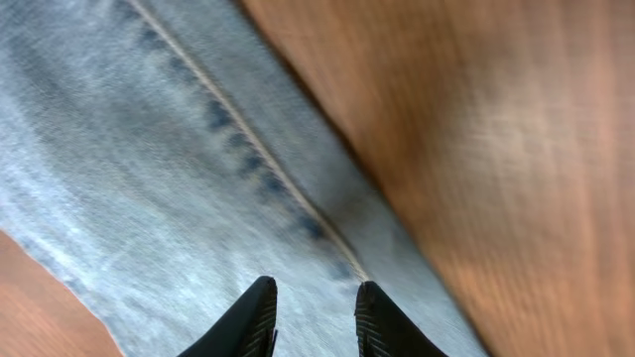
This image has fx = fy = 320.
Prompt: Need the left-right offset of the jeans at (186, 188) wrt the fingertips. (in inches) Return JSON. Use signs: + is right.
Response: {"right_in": -1.9}

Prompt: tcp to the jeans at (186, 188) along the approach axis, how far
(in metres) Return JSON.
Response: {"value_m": 0.033}

